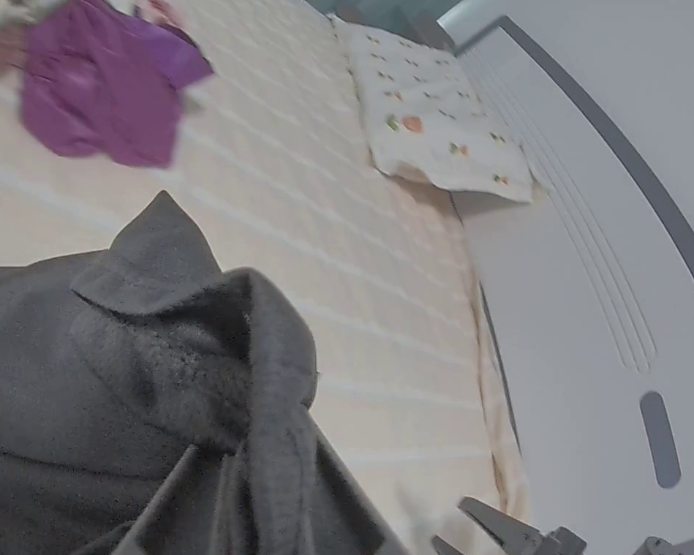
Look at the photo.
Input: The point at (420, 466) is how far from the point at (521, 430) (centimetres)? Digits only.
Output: 32.6
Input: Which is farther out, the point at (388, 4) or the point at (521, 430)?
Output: point at (388, 4)
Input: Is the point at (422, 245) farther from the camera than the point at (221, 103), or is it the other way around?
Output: point at (422, 245)
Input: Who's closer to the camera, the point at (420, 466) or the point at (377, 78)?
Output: point at (420, 466)
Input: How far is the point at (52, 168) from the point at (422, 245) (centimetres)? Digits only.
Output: 64.4
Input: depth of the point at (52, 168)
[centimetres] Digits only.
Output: 23.2
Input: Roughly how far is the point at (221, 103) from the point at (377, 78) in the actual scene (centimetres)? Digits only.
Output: 54.2
